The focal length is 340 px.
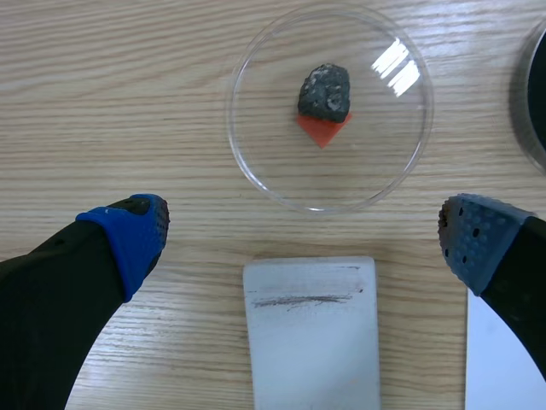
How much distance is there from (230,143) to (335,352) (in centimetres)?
11.2

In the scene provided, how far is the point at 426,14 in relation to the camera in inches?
5.78

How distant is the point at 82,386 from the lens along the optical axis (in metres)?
0.197

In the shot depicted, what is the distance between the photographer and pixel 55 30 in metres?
0.175

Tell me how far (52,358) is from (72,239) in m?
0.025

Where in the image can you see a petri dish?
(257, 163)

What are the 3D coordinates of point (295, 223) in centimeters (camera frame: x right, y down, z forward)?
(1.0, 0.6, 16.6)

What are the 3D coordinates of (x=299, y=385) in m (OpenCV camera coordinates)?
(0.012, 0.084, 0.161)

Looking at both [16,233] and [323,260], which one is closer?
[323,260]

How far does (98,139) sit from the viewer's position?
7.00 inches

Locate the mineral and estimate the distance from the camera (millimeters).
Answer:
(324, 90), 142 millimeters

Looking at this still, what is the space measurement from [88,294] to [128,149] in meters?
0.118

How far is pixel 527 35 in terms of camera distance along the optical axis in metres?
0.141

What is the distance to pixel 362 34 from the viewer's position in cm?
15.2

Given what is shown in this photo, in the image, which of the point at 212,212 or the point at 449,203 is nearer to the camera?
the point at 449,203

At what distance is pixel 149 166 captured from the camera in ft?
0.574

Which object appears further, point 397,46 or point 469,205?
point 397,46

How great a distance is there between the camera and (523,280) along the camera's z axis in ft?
0.252

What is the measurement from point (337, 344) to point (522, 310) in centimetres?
9.1
